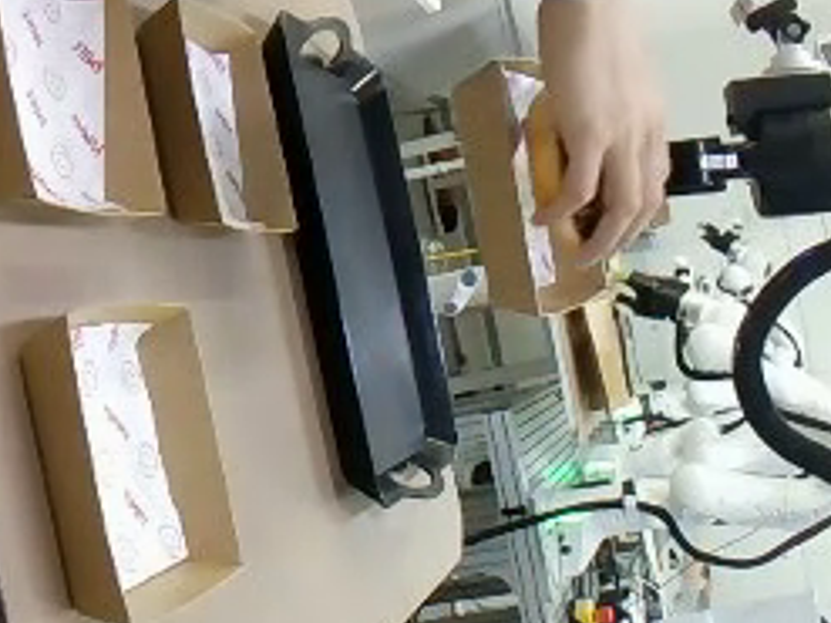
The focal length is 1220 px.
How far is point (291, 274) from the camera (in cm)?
87.1
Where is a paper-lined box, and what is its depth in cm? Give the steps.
Pixel: (126, 429)
Opposite edges: (99, 306), (164, 616)
Apparent size = √((164 − 99)² + (616 − 306)²) = 317 px
Physical size ≈ 15.5 cm
Depth = focal length × physical size / apparent size = 1220 × 15.5 / 317 = 59.7 cm
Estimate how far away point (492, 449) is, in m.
2.57
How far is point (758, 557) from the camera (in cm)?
264.8
